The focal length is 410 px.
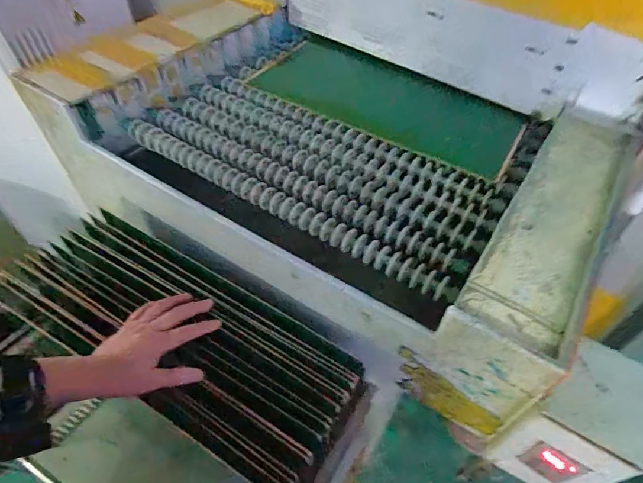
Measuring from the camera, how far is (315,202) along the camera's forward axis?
0.693 metres

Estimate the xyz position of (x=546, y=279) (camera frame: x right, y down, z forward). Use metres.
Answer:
(0.292, 0.049, 0.505)

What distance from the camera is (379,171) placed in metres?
0.739

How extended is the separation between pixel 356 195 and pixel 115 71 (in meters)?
0.533

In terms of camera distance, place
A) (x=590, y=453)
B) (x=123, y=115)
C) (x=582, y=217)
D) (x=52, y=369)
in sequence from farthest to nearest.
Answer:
(x=123, y=115) > (x=582, y=217) > (x=52, y=369) > (x=590, y=453)

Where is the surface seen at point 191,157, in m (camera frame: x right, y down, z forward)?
(-0.225, -0.146, 0.764)

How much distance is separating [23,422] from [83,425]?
52.1cm

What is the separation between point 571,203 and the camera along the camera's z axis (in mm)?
607

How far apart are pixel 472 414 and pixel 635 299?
2.105 feet

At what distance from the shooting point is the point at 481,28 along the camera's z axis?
0.817 m

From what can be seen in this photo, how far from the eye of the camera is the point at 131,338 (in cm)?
56.6

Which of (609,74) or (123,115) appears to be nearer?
(609,74)

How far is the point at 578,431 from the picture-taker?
0.430 m

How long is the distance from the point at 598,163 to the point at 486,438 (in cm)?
49.6

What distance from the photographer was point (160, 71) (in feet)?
2.825

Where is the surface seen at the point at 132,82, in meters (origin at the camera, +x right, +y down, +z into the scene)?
(-0.355, -0.298, 0.841)

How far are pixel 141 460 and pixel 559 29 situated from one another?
1153 mm

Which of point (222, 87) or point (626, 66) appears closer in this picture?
point (626, 66)

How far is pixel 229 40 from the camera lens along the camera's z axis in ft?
3.139

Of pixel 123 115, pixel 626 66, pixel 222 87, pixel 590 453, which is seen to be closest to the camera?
pixel 590 453

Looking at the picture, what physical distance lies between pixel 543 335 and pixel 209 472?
0.681 m

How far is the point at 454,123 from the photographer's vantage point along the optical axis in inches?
36.34

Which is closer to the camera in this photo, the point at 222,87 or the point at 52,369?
the point at 52,369
